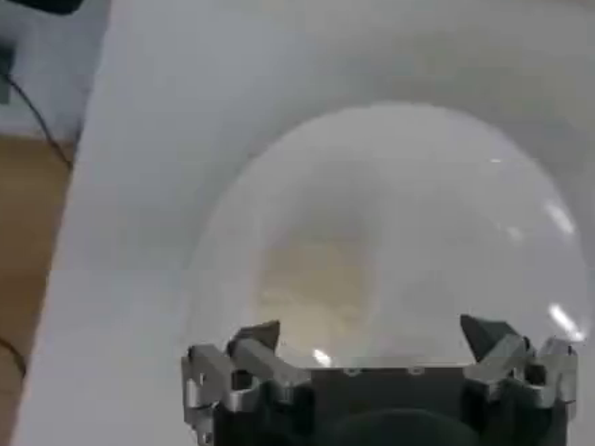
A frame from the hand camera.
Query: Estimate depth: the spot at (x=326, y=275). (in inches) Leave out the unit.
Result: 13
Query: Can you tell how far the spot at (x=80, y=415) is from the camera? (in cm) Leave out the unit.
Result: 33
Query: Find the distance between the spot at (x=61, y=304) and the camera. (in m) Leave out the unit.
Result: 0.33
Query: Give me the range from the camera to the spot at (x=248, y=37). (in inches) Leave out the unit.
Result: 13
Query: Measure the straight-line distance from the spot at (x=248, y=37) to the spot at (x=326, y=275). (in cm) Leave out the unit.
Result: 19
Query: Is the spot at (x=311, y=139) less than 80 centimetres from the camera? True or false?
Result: true
